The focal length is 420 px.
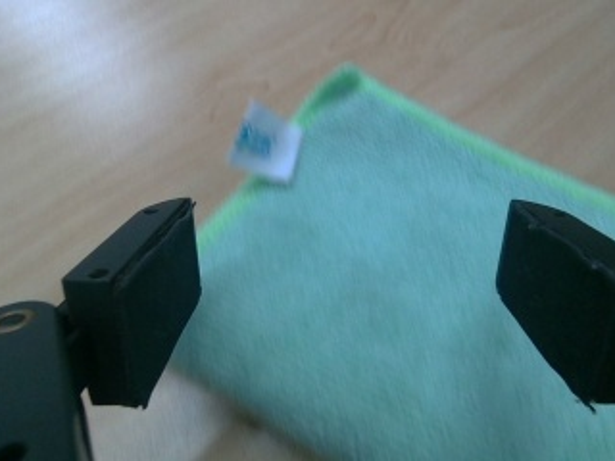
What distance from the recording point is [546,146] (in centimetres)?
17.0

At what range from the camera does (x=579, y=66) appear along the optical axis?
0.20 meters

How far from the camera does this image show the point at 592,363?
2.84 inches

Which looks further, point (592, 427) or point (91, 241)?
point (91, 241)

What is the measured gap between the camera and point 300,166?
16.3 centimetres

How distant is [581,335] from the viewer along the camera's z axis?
0.07m

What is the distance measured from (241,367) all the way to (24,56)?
173 mm

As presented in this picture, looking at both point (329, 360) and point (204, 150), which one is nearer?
point (329, 360)

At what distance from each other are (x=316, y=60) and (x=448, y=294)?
12.2 centimetres

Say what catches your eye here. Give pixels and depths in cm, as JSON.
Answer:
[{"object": "small white tag", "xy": [266, 154], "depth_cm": 16.6}]

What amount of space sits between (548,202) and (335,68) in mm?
108

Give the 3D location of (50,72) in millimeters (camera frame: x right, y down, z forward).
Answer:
(-113, -70, 186)

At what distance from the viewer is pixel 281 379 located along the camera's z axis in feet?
0.41

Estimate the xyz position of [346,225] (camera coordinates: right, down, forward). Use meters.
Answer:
(0.014, -0.002, 0.150)

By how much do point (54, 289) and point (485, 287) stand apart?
14.3 centimetres

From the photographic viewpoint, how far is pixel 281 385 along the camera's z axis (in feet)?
0.40

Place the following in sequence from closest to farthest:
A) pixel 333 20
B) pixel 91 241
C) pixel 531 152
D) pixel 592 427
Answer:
pixel 592 427 → pixel 91 241 → pixel 531 152 → pixel 333 20

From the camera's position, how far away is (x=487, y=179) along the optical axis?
16.2 cm
